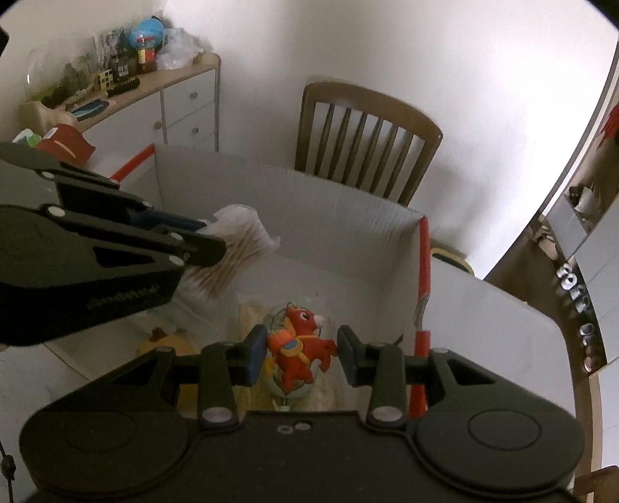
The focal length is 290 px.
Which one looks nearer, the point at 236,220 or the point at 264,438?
the point at 264,438

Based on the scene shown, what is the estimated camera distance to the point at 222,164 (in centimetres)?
24.3

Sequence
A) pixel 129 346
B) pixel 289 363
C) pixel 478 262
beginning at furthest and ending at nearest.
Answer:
1. pixel 478 262
2. pixel 129 346
3. pixel 289 363

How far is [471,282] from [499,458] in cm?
35.3

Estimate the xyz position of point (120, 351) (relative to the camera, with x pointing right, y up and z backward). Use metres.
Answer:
(-0.163, -0.078, -0.210)

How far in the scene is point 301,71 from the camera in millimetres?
771

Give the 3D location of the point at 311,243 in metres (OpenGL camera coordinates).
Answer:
(0.007, 0.020, -0.287)

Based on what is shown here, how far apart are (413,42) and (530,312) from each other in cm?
75.8

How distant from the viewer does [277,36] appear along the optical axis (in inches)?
27.46

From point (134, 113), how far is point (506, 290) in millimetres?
1948

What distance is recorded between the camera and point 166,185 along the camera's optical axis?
0.904 feet

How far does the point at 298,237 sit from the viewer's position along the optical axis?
0.932ft

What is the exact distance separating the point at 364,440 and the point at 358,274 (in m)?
0.256

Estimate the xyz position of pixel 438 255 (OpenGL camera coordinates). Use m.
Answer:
(0.531, 0.033, -1.055)

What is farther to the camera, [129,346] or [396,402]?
[129,346]

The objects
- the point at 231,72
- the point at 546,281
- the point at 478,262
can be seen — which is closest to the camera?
the point at 231,72

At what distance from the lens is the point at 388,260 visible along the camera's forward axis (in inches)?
10.69

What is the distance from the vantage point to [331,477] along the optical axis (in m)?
0.039

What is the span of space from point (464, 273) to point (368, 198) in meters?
0.206

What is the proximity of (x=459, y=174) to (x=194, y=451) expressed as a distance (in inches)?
40.87

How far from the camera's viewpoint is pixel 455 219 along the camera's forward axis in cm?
97.8

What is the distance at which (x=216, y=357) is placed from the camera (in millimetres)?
85

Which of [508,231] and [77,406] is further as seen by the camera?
[508,231]
